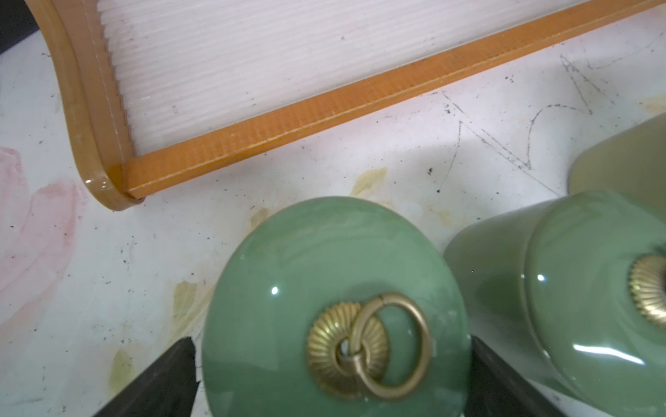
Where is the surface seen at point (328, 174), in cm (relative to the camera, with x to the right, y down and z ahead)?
(-0.4, -2.1, 18.1)

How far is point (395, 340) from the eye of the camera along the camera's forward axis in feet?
0.252

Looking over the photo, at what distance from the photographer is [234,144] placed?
0.153 meters

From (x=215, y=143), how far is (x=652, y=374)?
0.194 metres

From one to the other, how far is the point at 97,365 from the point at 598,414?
0.282 meters

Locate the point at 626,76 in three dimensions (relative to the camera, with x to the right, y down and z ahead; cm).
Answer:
(23.3, -9.9, 22.2)

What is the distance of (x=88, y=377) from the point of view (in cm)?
14.6

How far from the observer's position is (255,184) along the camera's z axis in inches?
6.87

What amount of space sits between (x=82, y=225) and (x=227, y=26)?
152 mm

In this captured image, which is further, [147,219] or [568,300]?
[147,219]

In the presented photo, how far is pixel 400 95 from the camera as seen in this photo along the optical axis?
0.173m

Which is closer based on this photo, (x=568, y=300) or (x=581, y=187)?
(x=568, y=300)

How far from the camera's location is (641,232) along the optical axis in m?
0.099

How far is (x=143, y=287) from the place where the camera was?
0.157m

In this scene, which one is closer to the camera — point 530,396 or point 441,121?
point 530,396

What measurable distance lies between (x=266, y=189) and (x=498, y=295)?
0.132 m

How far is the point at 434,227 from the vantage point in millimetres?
181
